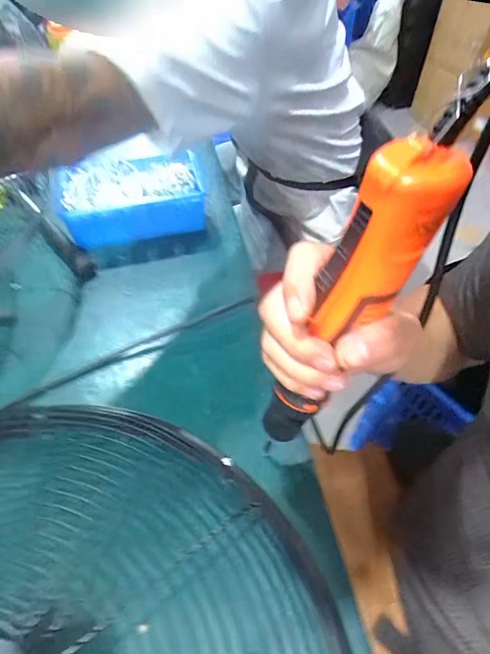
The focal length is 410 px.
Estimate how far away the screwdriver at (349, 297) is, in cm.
25.0
